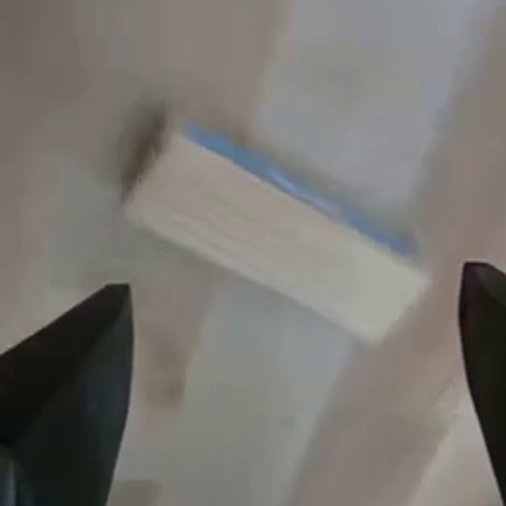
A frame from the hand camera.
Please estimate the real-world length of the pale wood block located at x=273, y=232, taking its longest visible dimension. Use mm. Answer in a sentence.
Lengthwise, the pale wood block located at x=273, y=232 comes in at around 81 millimeters.
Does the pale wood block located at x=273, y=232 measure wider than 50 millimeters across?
no
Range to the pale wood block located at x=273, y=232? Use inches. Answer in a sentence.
Measured from the camera, the pale wood block located at x=273, y=232 is 6.2 inches away.
